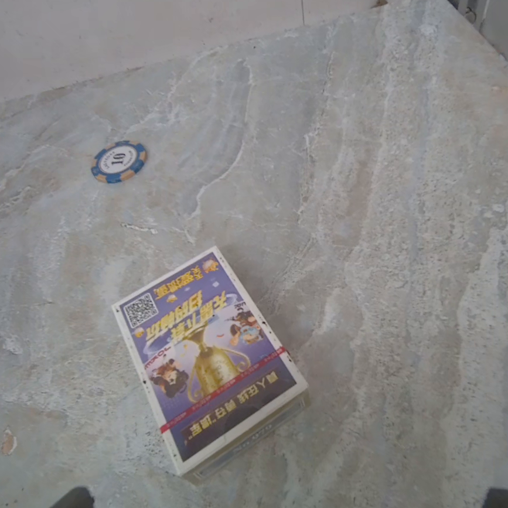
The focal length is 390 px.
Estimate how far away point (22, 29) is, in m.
0.337
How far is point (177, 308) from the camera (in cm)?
19.0
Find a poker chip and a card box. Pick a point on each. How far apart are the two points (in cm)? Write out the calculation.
Poker chip: at (118, 161), depth ~ 29.0 cm
Card box: at (211, 360), depth ~ 17.3 cm
Difference in the image plane ~ 14.6 cm
Depth difference = 29.0 - 17.3 = 11.7 cm
Straight-line distance = sqrt(difference in the image plane**2 + depth difference**2) = sqrt(14.6**2 + 11.7**2) = 18.7 cm
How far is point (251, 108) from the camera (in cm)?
30.8
